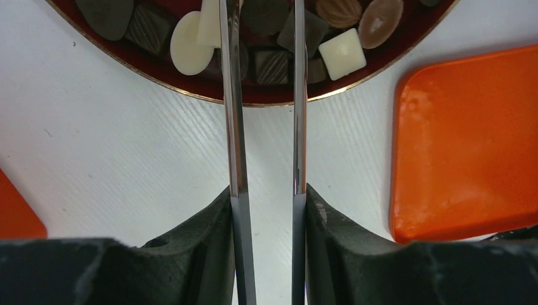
Q1. Which border of the frame, right or left, lies furthest from the chocolate @ (105, 13)?
[a] left
[b] right
A1. b

Q2. Would a small move of the gripper to the camera's right take it farther from the chocolate @ (105, 13)?
[a] yes
[b] no
A2. a

